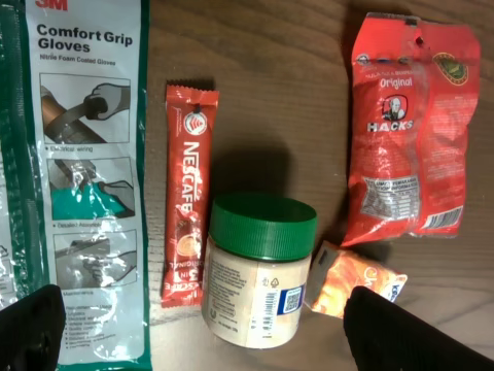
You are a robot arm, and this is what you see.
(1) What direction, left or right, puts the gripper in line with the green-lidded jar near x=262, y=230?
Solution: right
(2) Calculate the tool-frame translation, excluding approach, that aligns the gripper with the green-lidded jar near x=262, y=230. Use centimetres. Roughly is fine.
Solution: 3 to the right; 3 down
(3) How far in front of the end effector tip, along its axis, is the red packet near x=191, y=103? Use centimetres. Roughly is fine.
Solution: 14
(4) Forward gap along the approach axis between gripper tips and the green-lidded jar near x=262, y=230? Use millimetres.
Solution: 83
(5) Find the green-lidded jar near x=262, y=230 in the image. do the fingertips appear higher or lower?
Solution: lower
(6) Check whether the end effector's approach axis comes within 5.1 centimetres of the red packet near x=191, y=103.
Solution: yes
